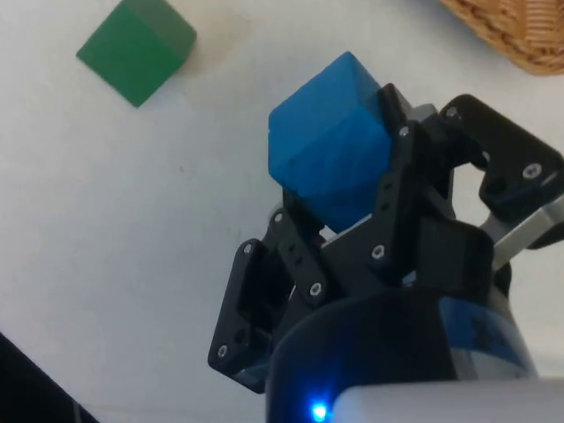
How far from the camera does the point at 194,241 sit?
501 mm

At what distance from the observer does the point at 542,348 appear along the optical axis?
56.9 cm

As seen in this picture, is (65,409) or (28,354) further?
(65,409)

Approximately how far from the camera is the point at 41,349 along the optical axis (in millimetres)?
615

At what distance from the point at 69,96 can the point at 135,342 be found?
29.5 centimetres

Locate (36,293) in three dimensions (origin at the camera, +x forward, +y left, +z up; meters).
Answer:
(0.557, 0.250, -0.084)

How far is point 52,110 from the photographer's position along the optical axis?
42.4 cm

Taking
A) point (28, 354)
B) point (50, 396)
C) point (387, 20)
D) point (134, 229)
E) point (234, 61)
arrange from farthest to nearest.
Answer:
1. point (50, 396)
2. point (28, 354)
3. point (134, 229)
4. point (234, 61)
5. point (387, 20)

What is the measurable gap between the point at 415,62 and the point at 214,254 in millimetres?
248

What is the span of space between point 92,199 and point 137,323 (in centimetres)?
16.7

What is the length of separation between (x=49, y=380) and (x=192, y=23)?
485 mm

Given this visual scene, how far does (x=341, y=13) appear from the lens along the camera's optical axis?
36.7 centimetres

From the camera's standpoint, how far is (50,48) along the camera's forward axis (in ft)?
1.289

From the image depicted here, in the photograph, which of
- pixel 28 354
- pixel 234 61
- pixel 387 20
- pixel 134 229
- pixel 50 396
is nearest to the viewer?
pixel 387 20

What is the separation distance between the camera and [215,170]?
450 millimetres

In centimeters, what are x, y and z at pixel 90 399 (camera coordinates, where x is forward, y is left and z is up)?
(67.4, 23.7, -23.3)

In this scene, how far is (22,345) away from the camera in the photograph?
613mm

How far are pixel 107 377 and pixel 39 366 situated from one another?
0.078 m

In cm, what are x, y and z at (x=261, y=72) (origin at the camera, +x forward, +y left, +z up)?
(39.5, 1.5, 10.1)

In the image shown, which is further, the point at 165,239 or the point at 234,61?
the point at 165,239

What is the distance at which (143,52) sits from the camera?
1.112 feet

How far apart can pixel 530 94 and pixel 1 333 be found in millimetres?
575

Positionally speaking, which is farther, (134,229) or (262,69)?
(134,229)
